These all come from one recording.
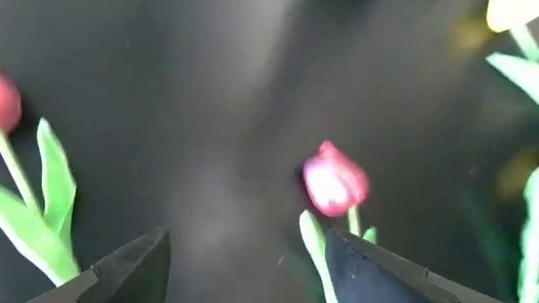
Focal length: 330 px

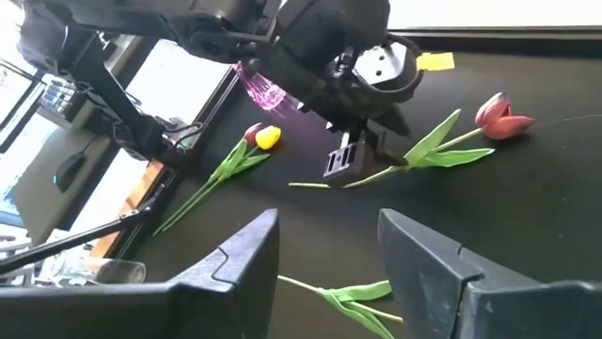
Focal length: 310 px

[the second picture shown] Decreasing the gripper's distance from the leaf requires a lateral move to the right.
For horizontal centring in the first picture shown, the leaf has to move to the right.
